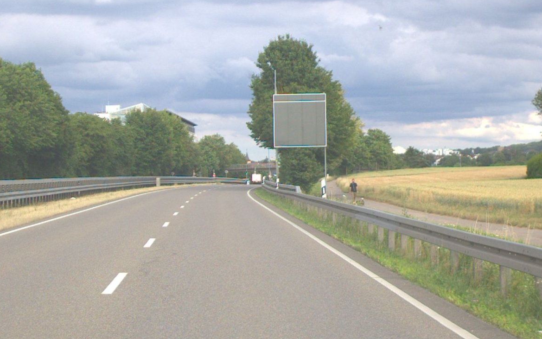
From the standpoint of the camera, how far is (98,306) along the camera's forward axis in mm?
17857

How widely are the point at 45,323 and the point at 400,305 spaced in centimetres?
443

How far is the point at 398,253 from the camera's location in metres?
29.3

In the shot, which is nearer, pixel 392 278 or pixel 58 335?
pixel 58 335

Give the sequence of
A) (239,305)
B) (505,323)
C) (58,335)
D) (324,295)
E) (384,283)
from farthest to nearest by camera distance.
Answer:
(384,283)
(324,295)
(239,305)
(505,323)
(58,335)

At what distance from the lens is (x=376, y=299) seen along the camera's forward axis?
1913 centimetres

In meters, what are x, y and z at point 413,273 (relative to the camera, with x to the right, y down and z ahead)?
(2.11, 1.54, 23.63)

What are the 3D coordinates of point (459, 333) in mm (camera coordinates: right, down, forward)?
(1786, 1545, 15090)

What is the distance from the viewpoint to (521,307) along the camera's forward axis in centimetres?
1773

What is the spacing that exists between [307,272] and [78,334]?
9.55 metres

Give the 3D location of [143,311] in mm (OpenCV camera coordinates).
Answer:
(-1398, 1542, 17305)

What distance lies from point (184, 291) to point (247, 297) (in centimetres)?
117

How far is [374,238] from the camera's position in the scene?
33710 mm

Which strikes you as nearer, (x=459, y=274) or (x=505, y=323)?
(x=505, y=323)

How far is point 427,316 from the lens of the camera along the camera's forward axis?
17.0m

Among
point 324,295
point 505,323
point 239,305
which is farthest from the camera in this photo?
point 324,295

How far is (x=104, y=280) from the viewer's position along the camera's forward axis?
21927mm

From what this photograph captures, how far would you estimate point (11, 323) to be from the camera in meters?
15.7

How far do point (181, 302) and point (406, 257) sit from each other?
988 cm

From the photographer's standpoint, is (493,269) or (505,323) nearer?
(505,323)

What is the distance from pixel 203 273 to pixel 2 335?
28.8 ft

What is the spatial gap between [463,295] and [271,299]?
2.48 metres

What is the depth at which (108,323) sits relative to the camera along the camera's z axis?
15.9 m
